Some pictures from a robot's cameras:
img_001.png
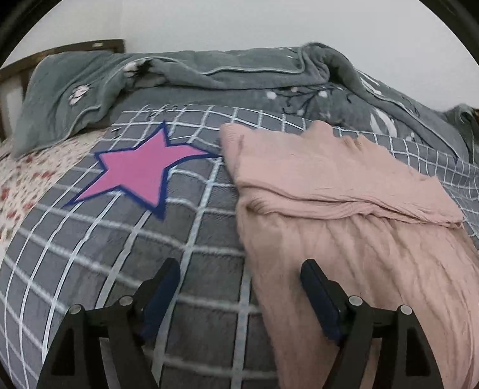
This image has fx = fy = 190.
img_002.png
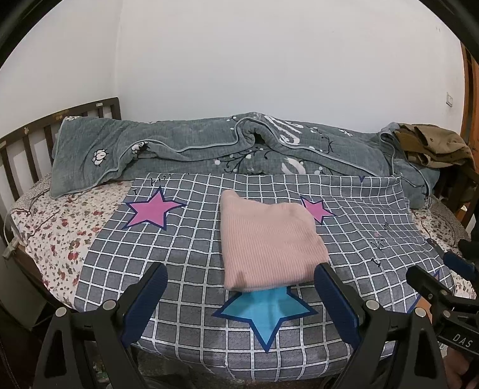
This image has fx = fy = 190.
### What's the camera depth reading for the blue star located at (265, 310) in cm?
Looks like 28.1 centimeters.

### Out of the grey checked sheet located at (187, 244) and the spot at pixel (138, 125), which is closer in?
The grey checked sheet located at (187, 244) is closer to the camera.

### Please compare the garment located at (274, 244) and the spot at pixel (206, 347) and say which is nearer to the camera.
The spot at pixel (206, 347) sits closer.

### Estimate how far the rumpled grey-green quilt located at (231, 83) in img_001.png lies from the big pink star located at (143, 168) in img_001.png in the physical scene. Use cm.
Best guess: 26.1 centimeters.

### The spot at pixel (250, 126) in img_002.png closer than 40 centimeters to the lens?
no

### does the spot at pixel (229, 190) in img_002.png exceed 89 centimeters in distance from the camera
no

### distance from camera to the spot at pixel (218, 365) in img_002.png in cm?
22.1 centimeters or so.

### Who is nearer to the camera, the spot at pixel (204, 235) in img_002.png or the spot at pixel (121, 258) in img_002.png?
That would be the spot at pixel (121, 258) in img_002.png.

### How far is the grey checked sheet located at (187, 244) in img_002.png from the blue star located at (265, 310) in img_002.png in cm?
My estimate is 21.3 centimeters.

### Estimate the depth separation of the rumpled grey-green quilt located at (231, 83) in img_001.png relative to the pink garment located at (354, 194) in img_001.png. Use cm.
Estimated 19.3 centimeters.

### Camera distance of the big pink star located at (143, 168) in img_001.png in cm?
Its depth is about 19.4 centimeters.

